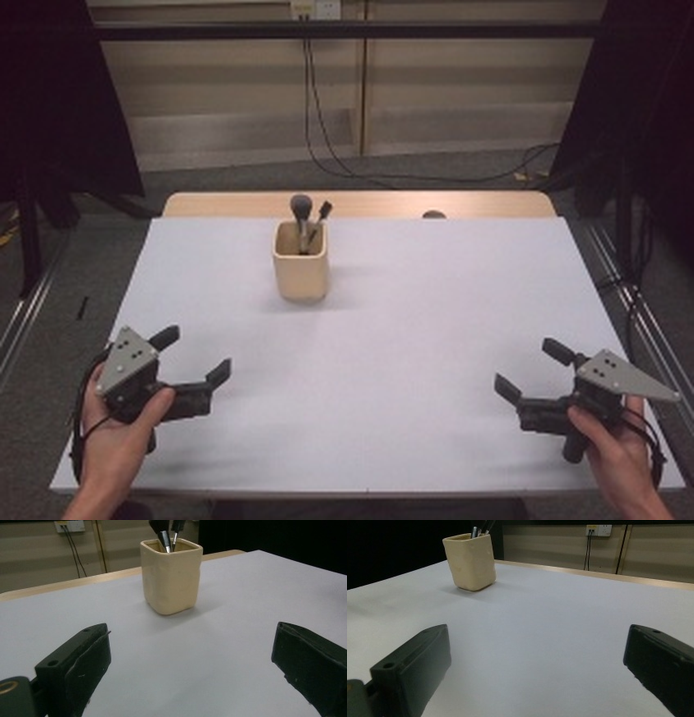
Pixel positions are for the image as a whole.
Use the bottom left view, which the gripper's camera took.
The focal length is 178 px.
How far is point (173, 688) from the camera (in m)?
0.200
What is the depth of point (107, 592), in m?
0.371
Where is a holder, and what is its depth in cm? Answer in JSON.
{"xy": [172, 576], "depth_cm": 26.3}
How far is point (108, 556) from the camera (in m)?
1.451
